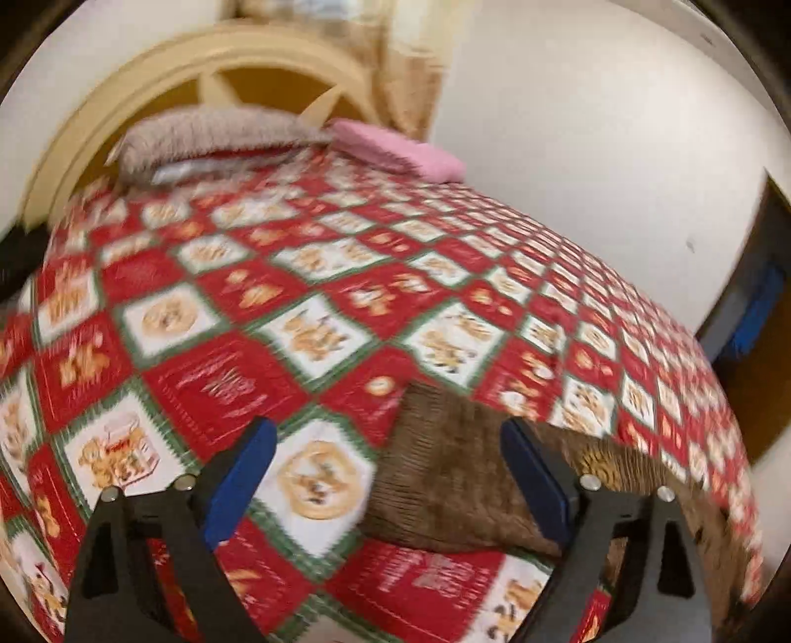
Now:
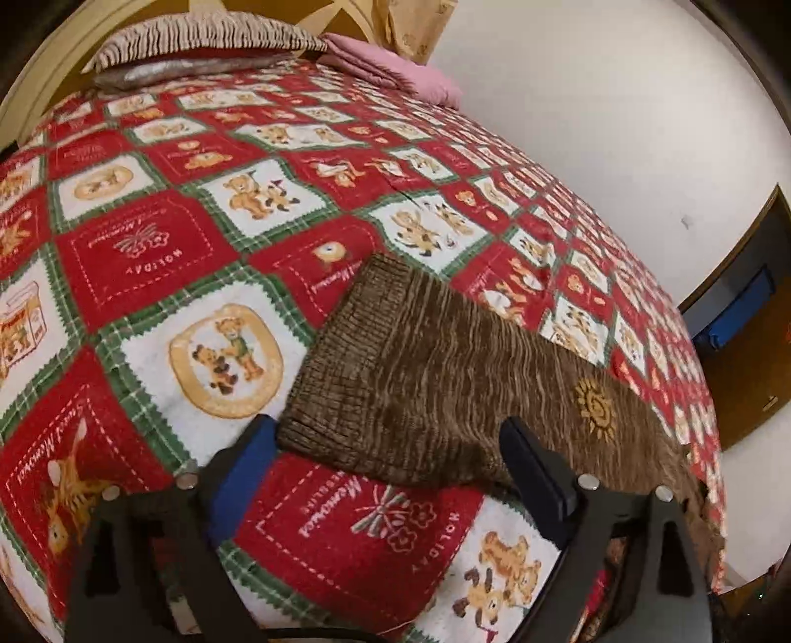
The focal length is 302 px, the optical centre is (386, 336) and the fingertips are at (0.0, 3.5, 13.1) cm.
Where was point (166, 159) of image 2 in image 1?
[221, 295]
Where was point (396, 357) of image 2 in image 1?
[438, 466]
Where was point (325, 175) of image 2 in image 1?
[362, 305]
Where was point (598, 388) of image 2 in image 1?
[603, 456]
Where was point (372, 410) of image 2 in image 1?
[424, 506]
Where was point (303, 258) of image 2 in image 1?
[361, 394]
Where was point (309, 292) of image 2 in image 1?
[369, 422]
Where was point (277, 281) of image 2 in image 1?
[345, 416]
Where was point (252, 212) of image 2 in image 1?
[312, 354]
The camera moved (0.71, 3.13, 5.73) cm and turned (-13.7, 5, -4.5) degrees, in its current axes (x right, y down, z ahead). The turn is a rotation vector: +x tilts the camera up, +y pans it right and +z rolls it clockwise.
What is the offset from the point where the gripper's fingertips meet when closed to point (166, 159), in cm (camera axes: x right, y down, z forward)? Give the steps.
In image 1: (221, 295)
Lens distortion: too large to triangulate
Estimated depth ≈ 16.1 cm
Right of the camera ≈ -17.6 cm
Down from the camera ≈ -14.1 cm
Offset = (right, down, depth) − fingertips = (-17.6, -14.1, 16.1) − (0.0, 3.5, 13.1) = (-17.6, -17.6, 3.0) cm
Between the fingers? no
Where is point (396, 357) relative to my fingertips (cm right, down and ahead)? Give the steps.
In image 1: (438, 466)
Lens distortion: too large to triangulate
Estimated depth ≈ 14.6 cm
Right of the camera = (x − centre x) × depth / focal length = (396 − 386) × 14.6 / 302 = 0.5 cm
Down from the camera = (y − centre y) × depth / focal length = (357 − 336) × 14.6 / 302 = 1.0 cm
Offset = (right, down, depth) − fingertips = (0.5, 1.0, 14.6) − (0.0, 3.5, 13.1) = (0.5, -2.5, 1.5) cm
Between the fingers? no
